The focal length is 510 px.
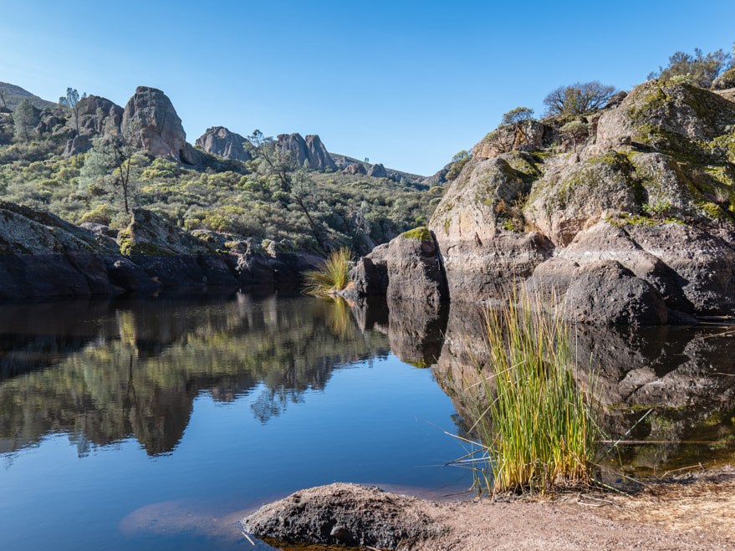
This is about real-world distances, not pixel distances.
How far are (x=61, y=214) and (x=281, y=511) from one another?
45167 mm

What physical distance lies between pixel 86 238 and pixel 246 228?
56.0ft

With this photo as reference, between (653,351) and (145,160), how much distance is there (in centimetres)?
7260

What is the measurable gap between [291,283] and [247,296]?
36.0 feet

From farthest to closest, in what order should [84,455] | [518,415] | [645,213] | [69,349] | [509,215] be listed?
1. [509,215]
2. [645,213]
3. [69,349]
4. [84,455]
5. [518,415]

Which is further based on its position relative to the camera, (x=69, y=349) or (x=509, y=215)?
(x=509, y=215)

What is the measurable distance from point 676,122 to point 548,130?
5.96 meters

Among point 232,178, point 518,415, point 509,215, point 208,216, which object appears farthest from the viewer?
point 232,178

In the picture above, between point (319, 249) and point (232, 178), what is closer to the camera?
point (319, 249)

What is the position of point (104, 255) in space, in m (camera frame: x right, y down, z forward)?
(-14.65, -1.12, 27.67)

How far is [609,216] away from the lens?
13.8 meters

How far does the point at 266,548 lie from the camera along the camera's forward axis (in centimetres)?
326

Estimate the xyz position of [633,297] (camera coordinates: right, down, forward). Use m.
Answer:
(5.92, 0.49, 11.56)

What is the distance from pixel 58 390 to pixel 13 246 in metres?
20.3

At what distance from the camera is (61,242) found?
25560 millimetres

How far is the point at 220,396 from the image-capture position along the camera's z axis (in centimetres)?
715

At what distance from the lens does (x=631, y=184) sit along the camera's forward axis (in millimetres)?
14091

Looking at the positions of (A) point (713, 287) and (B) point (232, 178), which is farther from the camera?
(B) point (232, 178)

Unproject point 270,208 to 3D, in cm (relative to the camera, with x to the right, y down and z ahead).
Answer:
(-946, -650, 4903)

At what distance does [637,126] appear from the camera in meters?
16.6

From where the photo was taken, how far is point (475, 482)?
410 cm

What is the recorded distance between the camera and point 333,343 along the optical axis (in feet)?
38.1

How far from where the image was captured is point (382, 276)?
75.7 ft
